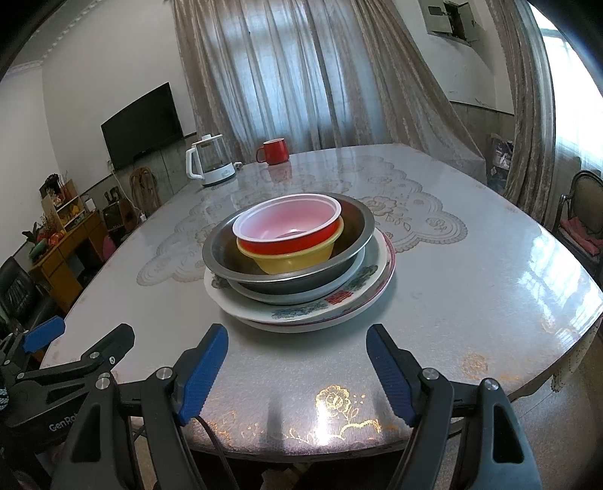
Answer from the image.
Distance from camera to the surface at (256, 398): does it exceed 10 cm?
Yes.
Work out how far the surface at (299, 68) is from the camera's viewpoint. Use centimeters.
137.6 cm.
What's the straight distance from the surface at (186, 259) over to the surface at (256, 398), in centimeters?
28.6 cm.
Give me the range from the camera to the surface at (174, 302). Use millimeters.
282 mm.
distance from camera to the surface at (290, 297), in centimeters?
19.5 cm.
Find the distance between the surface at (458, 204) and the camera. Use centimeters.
35.7 cm.
